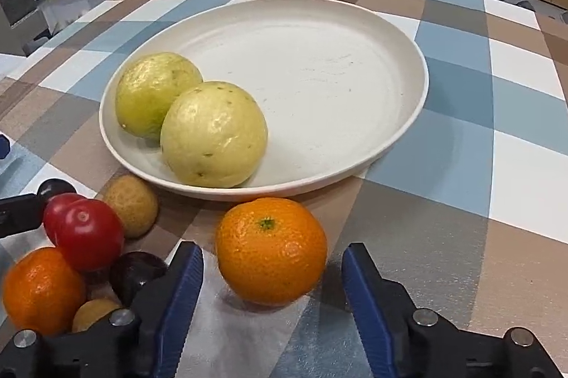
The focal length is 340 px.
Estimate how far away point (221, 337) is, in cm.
12.0
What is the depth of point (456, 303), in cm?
11.4
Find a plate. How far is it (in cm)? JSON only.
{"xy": [336, 79], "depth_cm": 20.9}
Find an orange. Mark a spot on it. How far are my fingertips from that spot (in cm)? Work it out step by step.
Where the fingertips would meet: pixel (274, 263), depth ≈ 12.9 cm
Orange: pixel (268, 242), depth ≈ 10.8 cm
Ahead = object depth - fingertip depth = 10.8 - 12.9 = -2.1 cm
Right of the fingertips ≈ -0.2 cm
Down from the fingertips ≈ -1.3 cm
Total distance = √(ahead² + right² + down²) = √((-2.1)² + (-0.2)² + (-1.3)²) = 2.5 cm
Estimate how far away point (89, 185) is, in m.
0.183
